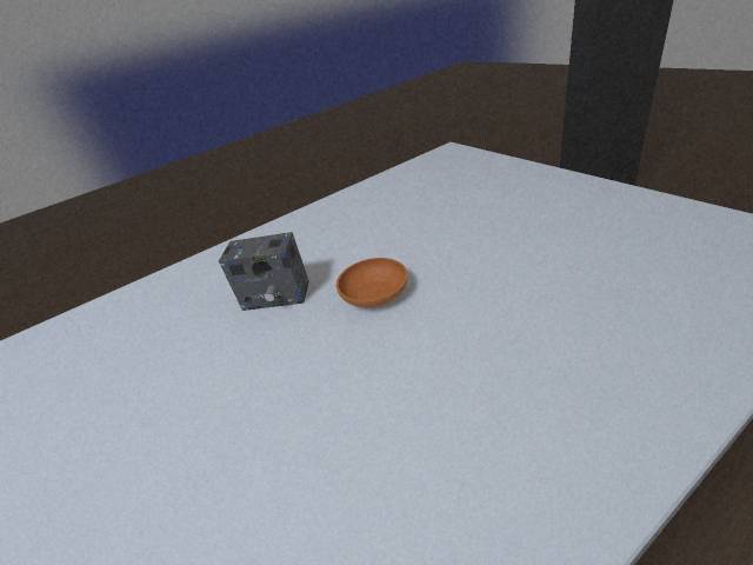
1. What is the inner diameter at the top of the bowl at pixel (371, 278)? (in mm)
81 millimetres.
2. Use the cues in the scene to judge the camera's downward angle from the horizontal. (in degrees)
36°.
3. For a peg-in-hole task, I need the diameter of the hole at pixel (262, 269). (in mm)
24 millimetres.
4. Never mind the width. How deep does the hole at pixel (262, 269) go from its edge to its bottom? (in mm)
14 millimetres.
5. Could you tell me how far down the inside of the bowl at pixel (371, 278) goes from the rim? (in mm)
21 millimetres.
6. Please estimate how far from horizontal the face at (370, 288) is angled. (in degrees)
1°.
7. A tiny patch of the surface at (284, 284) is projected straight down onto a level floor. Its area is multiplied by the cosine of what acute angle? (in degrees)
90°.
